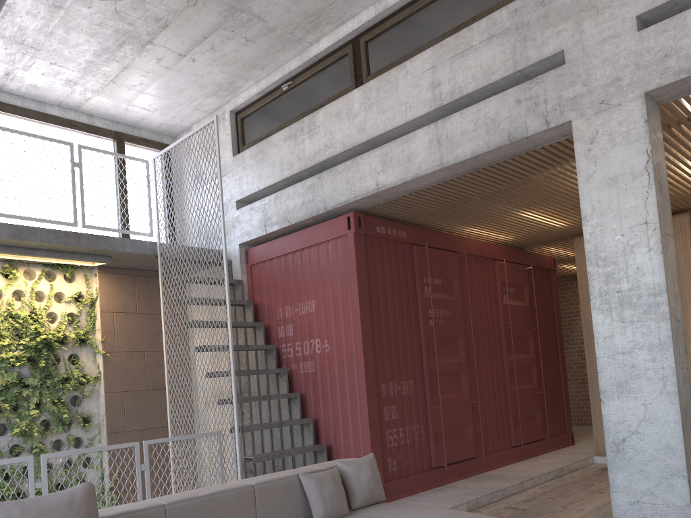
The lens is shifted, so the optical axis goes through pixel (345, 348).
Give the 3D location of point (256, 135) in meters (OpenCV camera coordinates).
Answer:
(-1.12, -2.66, 7.40)

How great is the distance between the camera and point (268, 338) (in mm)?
7305

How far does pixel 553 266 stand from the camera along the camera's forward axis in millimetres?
9650

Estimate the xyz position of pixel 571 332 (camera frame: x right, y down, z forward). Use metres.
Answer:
(4.79, -0.34, 12.55)

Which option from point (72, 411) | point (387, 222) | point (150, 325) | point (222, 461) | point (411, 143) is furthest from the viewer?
point (150, 325)

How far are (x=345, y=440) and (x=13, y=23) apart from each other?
531cm

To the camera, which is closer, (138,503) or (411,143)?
(138,503)

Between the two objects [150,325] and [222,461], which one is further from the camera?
[150,325]

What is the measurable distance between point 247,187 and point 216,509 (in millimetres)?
4860

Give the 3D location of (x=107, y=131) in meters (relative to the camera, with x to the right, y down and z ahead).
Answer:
(-3.16, -2.87, 7.86)

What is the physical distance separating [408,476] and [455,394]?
4.35 ft

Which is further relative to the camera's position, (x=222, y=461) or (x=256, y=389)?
(x=256, y=389)

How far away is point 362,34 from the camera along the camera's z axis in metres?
6.12

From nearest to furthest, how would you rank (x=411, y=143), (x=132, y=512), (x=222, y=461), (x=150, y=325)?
(x=132, y=512), (x=411, y=143), (x=222, y=461), (x=150, y=325)

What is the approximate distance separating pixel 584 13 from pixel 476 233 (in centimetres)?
367

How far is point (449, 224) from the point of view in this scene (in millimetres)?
7358

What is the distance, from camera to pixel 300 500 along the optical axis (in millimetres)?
4017

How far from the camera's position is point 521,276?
348 inches

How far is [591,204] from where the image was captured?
4417mm

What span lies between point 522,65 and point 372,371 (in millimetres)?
3154

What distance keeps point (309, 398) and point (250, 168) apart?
9.73ft

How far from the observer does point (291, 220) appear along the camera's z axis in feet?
22.3

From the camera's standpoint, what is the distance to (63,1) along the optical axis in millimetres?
5486
